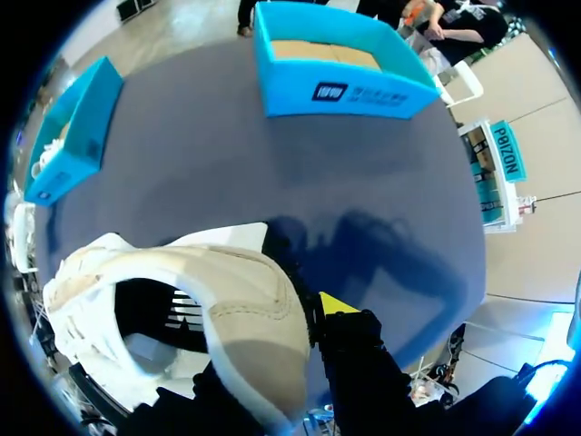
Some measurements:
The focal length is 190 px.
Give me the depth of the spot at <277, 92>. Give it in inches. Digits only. 9.9
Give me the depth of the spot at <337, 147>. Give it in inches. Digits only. 13.5
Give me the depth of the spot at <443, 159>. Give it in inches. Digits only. 16.5
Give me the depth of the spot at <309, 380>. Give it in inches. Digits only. 11.5
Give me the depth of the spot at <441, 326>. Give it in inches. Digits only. 14.9
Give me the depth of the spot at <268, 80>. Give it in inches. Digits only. 8.8
